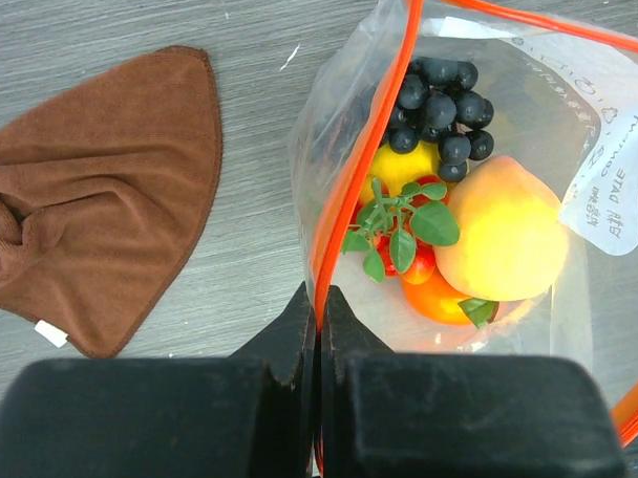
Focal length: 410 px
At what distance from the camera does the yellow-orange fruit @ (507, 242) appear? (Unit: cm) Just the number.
22.0

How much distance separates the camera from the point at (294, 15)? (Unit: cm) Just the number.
31.4

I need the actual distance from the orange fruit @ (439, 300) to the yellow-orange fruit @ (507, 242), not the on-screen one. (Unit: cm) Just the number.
7.0

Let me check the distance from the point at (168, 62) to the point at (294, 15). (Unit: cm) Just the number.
10.2

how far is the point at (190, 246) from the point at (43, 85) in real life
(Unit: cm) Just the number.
16.4

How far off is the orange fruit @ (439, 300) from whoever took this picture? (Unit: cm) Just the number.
27.4

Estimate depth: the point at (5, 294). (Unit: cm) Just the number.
33.4

